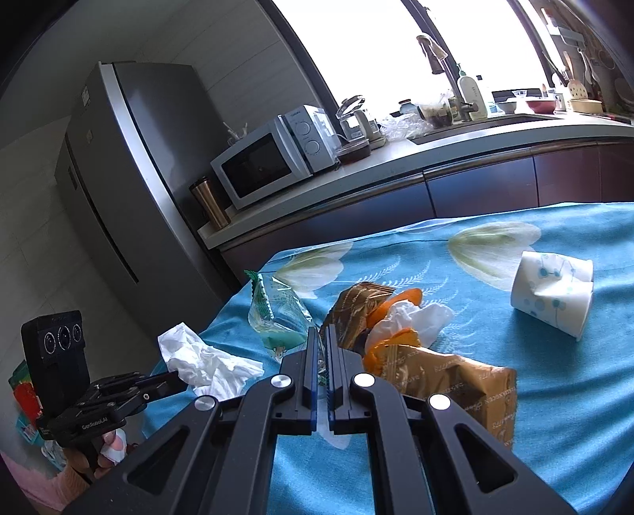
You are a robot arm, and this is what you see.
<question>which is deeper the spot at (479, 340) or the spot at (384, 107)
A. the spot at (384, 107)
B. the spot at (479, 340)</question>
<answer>A</answer>
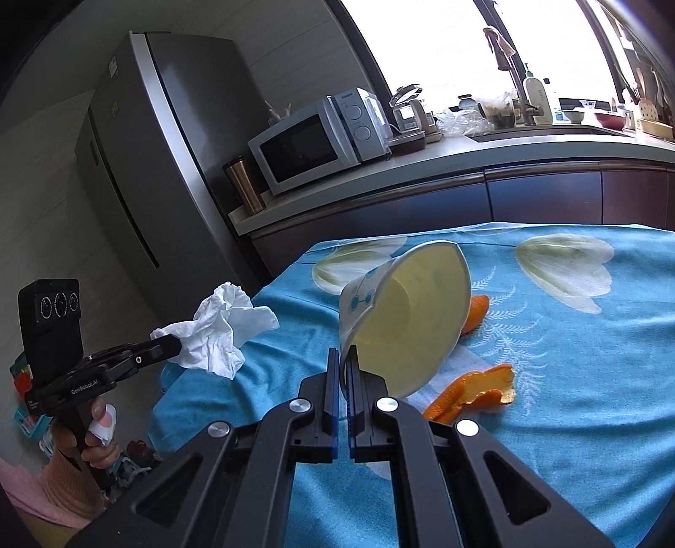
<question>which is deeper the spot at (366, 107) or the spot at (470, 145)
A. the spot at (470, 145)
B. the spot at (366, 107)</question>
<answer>B</answer>
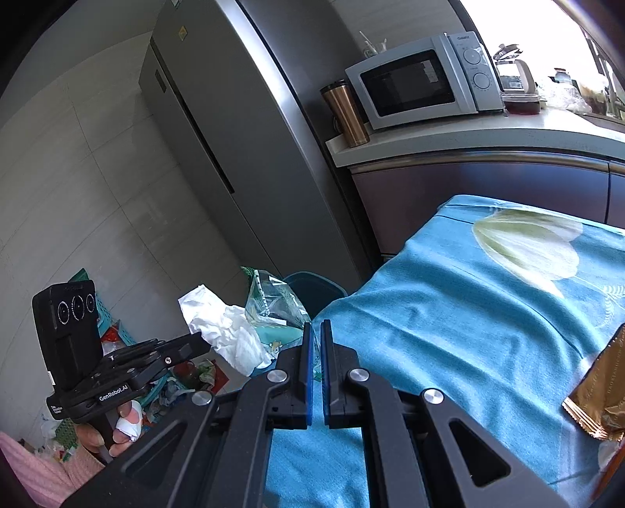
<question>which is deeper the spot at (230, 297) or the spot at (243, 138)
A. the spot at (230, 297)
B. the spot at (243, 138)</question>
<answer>A</answer>
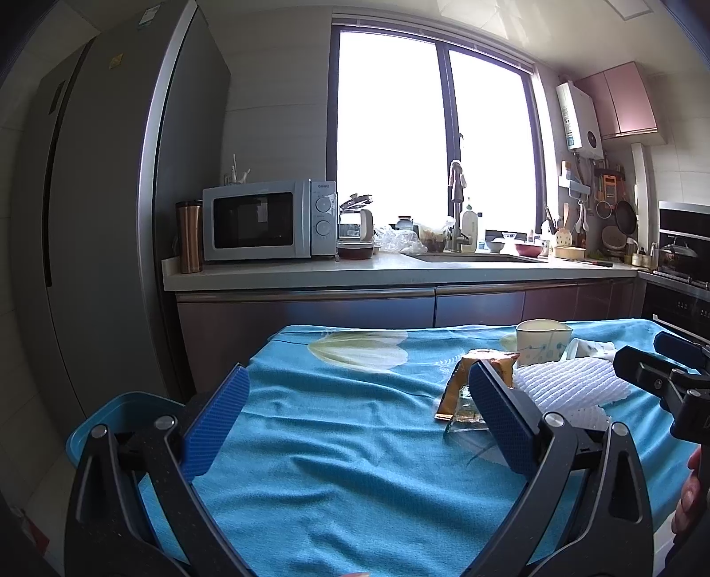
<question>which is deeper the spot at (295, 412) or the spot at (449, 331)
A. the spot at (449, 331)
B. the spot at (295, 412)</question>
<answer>A</answer>
